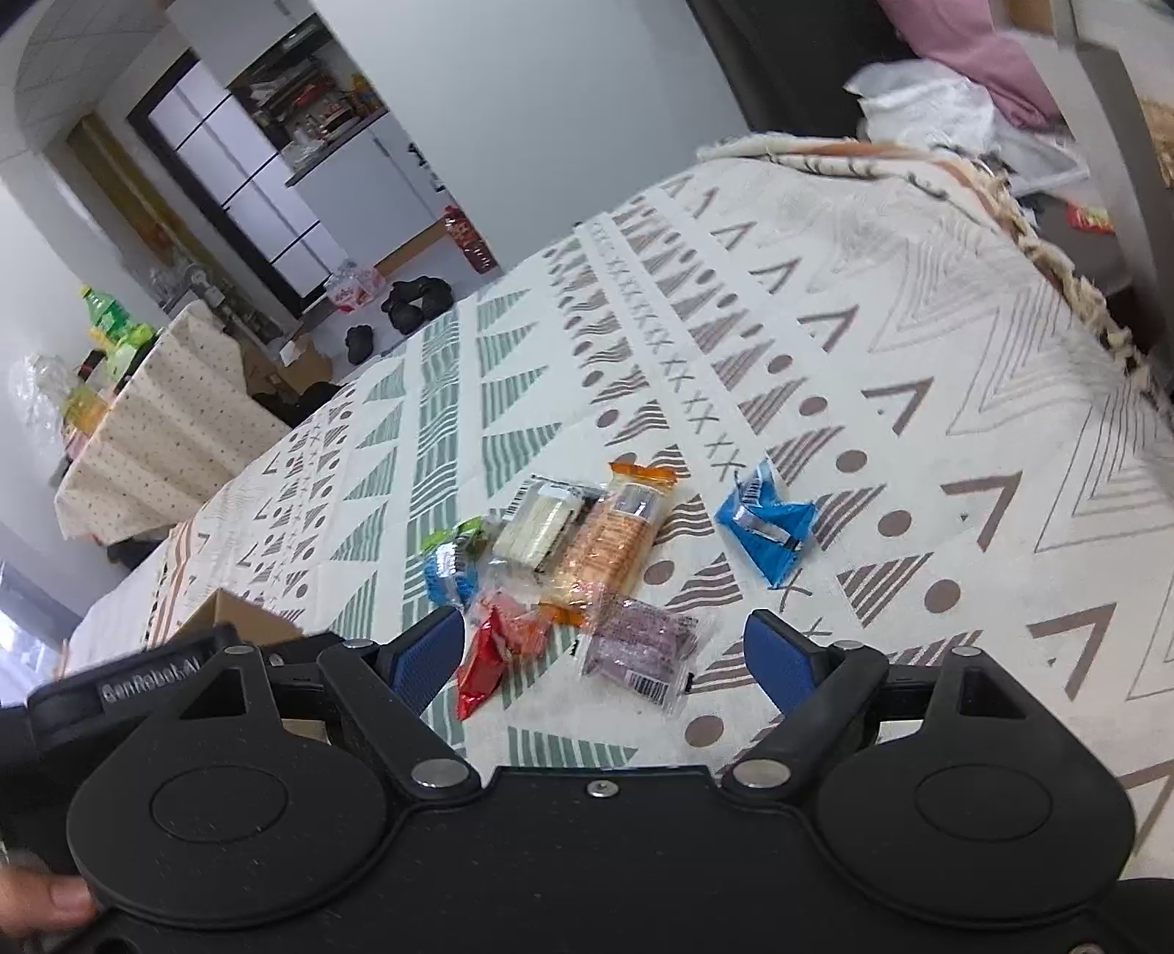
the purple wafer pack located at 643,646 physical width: 0.046 m
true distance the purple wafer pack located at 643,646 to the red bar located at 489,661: 0.090 m
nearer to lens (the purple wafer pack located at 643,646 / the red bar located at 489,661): the purple wafer pack
